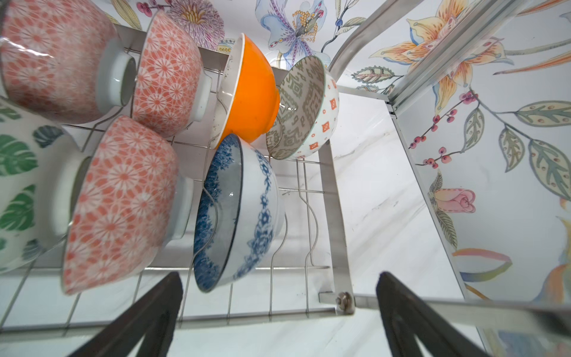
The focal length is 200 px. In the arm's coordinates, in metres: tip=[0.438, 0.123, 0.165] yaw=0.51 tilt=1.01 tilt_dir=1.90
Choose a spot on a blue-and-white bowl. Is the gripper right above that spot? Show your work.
Blue-and-white bowl: at (246, 247)
Spot straight below the gripper: (241, 288)
Offset right in the image ~ -0.013 m, ignoring height (the point only appears right of the landing spot because of the viewpoint)
Offset up in the image ~ 0.020 m
Image right, in the arm's axes = (cos(yaw), sin(yaw)) = (cos(0.51), sin(0.51)) = (0.873, 0.488)
Image up, in the arm's axes = (-sin(yaw), cos(yaw)) = (-0.488, 0.873)
Move = offset right * image right + offset up * image up = -0.013 * (0.873, 0.488) + 0.020 * (-0.488, 0.873) = (-0.021, 0.011) m
Target = tip + move = (0.438, 0.123) + (-0.021, 0.011) = (0.417, 0.134) m
Distance to move = sqrt((-0.021)**2 + 0.011**2) = 0.024 m
Lined up (within 0.02 m)? 0.024 >= 0.02, so no
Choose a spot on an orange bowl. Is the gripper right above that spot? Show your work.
Orange bowl: at (248, 94)
Spot straight below the gripper: (241, 288)
Offset right in the image ~ -0.023 m, ignoring height (the point only appears right of the landing spot because of the viewpoint)
Offset up in the image ~ 0.139 m
Image right, in the arm's axes = (cos(yaw), sin(yaw)) = (cos(0.51), sin(0.51)) = (0.873, 0.488)
Image up, in the arm's axes = (-sin(yaw), cos(yaw)) = (-0.488, 0.873)
Move = offset right * image right + offset up * image up = -0.023 * (0.873, 0.488) + 0.139 * (-0.488, 0.873) = (-0.088, 0.110) m
Target = tip + move = (0.438, 0.123) + (-0.088, 0.110) = (0.350, 0.233) m
Distance to move = sqrt((-0.088)**2 + 0.110**2) = 0.141 m
Lined up (within 0.02 m)? 0.141 >= 0.02, so no
